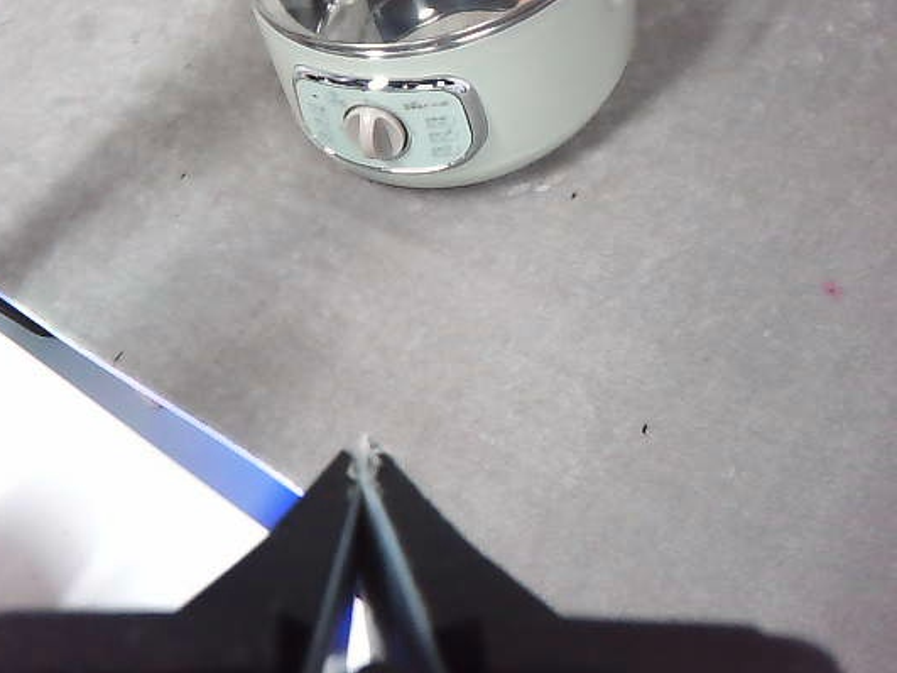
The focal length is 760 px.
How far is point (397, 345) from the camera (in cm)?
47.6
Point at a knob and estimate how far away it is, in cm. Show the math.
Pixel: (380, 136)
Edges: (357, 107), (398, 157)
Apparent span = sqrt((398 - 357)^2 + (157 - 107)^2) = 65 px
Real span: about 3.8 cm
Depth = focal length * real span / apparent span = 760 * 3.8 / 65 = 44.4 cm
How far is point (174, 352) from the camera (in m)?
0.513
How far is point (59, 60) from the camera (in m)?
0.696
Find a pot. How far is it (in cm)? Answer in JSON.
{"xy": [445, 48], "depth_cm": 40.3}
